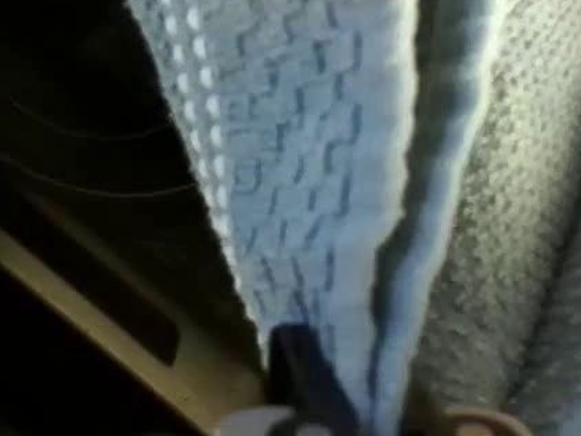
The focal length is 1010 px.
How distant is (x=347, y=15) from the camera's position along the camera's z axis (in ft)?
0.685

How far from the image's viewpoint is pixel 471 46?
0.709ft

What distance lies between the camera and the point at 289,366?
15.5 centimetres

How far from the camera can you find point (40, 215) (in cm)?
60.0

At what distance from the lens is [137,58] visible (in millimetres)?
521

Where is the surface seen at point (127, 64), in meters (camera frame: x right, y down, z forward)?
(-0.085, -0.079, 0.525)

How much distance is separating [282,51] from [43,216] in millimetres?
411

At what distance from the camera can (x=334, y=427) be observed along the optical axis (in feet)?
0.437

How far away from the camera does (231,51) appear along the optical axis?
224 millimetres

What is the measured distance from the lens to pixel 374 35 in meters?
0.207

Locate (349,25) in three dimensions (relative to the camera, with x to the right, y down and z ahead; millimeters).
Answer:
(11, -38, 209)

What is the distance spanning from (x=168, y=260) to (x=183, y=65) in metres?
0.375

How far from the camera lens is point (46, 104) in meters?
0.550

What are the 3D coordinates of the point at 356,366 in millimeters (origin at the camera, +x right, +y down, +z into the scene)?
(9, 21, 147)
